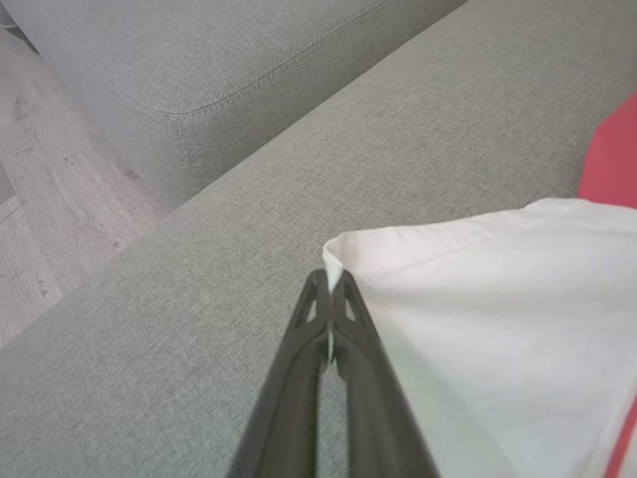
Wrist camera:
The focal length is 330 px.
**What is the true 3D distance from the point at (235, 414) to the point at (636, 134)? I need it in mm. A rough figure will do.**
241

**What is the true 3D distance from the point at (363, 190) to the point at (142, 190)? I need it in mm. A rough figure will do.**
688

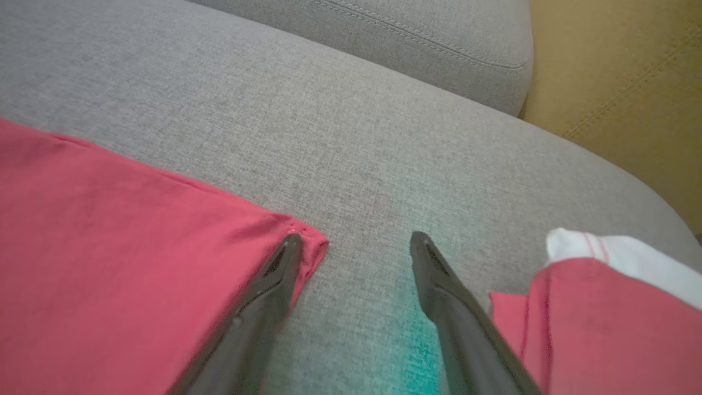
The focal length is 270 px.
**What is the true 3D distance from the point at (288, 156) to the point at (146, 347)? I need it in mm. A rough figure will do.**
86

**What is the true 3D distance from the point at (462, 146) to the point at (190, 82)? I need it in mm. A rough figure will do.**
148

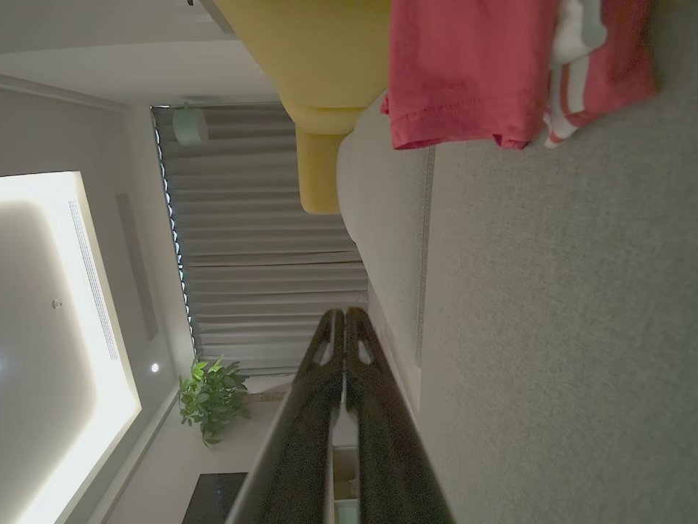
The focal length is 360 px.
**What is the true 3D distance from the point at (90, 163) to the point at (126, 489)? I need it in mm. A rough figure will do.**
2637

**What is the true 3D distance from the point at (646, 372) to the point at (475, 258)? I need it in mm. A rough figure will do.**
137

